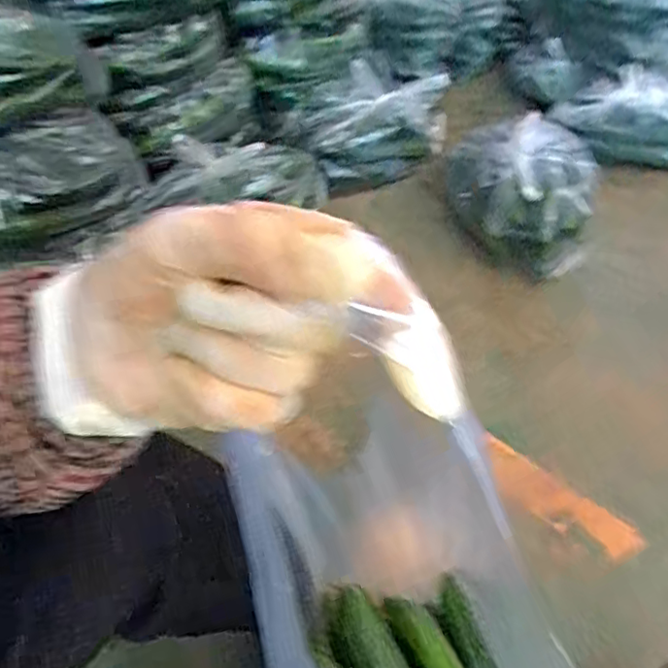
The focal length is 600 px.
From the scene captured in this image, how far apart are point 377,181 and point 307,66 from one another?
393 millimetres

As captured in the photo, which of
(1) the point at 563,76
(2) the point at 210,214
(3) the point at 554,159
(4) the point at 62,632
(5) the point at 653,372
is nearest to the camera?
(2) the point at 210,214

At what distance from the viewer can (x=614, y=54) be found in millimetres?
1551

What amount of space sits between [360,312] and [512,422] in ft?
2.608

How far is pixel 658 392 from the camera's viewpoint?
948 mm

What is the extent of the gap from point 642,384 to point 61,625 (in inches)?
34.35

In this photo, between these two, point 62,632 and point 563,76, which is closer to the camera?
point 62,632

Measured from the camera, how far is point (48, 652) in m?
0.390

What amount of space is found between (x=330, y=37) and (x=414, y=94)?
0.320m

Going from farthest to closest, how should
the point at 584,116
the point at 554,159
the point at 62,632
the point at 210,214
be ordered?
the point at 584,116 → the point at 554,159 → the point at 62,632 → the point at 210,214

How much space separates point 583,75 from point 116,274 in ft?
5.712

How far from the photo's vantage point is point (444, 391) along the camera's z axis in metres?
0.181

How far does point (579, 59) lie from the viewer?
62.08 inches

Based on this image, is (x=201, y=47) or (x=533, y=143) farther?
(x=201, y=47)

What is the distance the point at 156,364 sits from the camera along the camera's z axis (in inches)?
7.58

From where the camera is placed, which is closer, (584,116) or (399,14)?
(584,116)

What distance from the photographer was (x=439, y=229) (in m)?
1.212

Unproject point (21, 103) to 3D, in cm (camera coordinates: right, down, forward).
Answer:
(-46.1, -34.1, 89.3)

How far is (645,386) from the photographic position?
3.110ft

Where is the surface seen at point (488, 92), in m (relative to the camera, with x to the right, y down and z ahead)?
(0.433, -0.675, 1.690)

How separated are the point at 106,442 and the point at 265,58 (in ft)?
5.037

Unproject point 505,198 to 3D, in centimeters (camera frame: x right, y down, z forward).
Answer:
(30.7, -24.3, 108.2)

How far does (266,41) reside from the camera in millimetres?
1572
